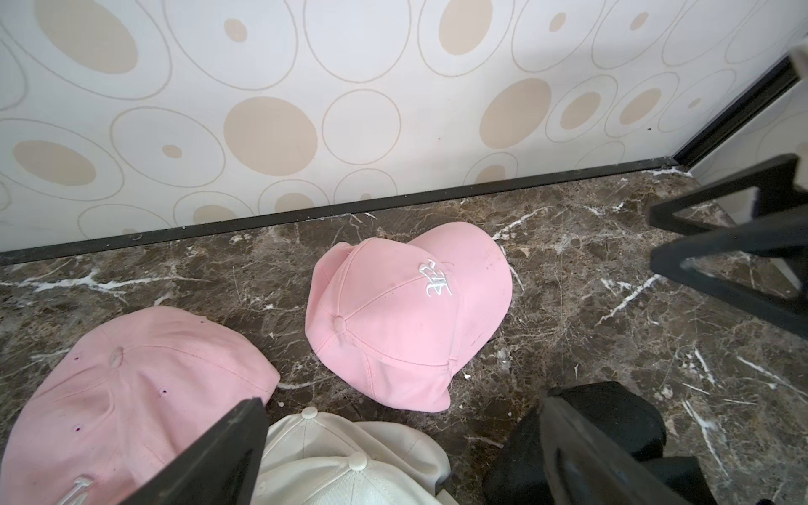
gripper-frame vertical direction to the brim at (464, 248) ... Down
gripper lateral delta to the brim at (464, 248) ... Right 8 cm
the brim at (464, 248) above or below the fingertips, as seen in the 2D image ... Above
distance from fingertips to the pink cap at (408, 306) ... 18 cm
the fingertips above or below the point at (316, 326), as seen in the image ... Below
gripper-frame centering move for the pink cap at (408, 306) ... Right 1 cm; down 8 cm
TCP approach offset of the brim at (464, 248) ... 26 cm
